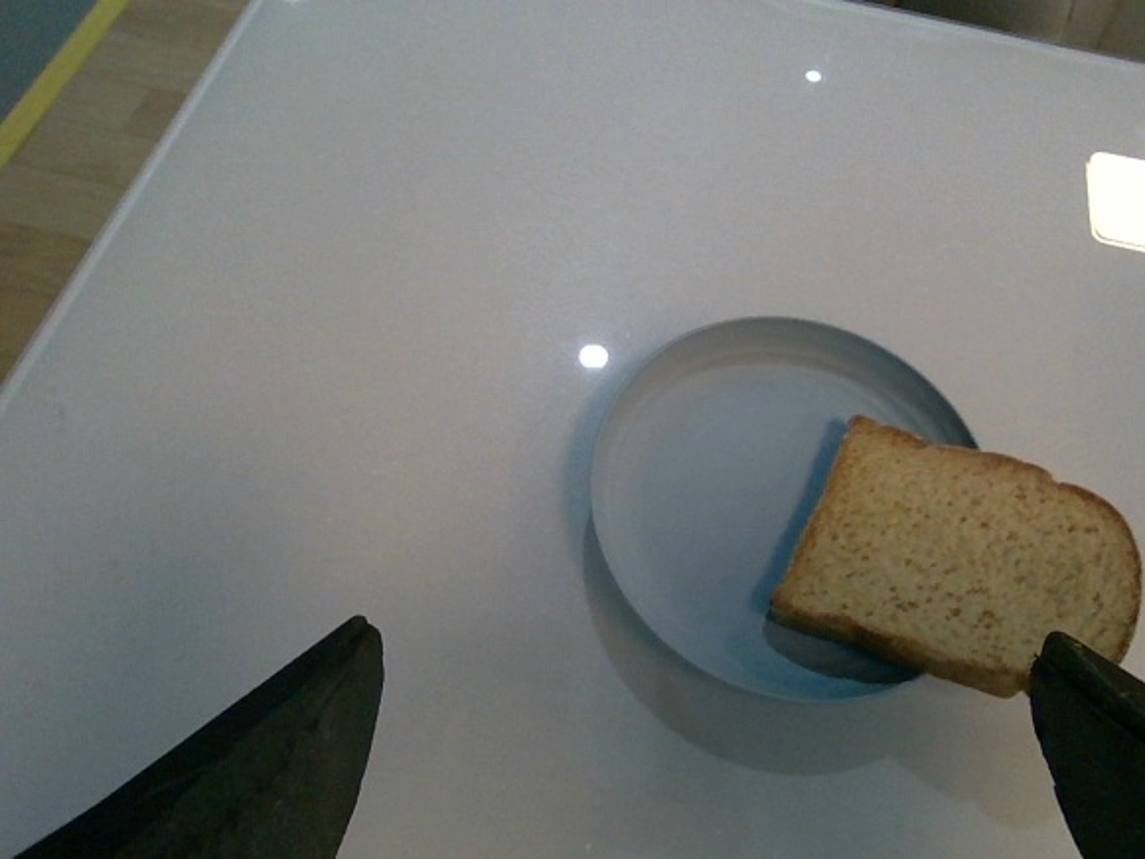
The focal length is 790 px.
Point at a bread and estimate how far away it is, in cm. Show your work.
Pixel: (940, 557)
Edge pixels: (814, 513), (1136, 620)
Apparent span = sqrt((1136 - 814)**2 + (620 - 513)**2) = 339 px
Actual span ~ 14.1 cm
Distance = focal length * actual span / apparent span = 790 * 14.1 / 339 = 32.9 cm
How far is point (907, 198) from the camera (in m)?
0.511
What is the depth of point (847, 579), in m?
0.347
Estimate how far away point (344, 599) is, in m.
0.362
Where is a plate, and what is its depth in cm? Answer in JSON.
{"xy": [717, 443], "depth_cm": 40.4}
